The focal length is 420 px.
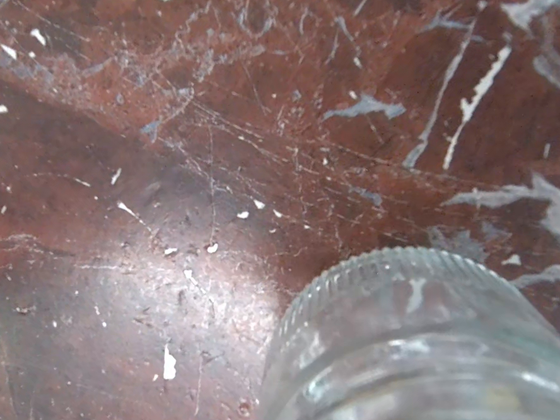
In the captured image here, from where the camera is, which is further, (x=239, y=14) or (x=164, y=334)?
(x=164, y=334)

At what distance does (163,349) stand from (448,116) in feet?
0.377

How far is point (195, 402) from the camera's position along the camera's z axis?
0.150 meters

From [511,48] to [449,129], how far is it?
2.4cm

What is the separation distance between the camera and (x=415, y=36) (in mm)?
118

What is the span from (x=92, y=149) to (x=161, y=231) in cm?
3.3

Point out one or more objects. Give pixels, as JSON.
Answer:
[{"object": "empty squat clear jar", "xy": [453, 355]}]

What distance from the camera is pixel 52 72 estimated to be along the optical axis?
13.0 centimetres

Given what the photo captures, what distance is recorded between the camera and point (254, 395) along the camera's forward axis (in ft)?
0.481

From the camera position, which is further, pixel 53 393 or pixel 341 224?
pixel 53 393

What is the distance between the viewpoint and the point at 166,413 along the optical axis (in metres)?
0.152

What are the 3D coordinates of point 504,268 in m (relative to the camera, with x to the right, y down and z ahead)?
(0.066, 0.016, 0.129)

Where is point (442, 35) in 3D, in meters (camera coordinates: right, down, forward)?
(0.043, -0.044, 0.117)

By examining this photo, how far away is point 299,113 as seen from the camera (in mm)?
125

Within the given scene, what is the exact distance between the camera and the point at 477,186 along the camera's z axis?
125mm

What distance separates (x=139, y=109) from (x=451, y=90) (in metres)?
0.091

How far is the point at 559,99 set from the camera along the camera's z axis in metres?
0.118
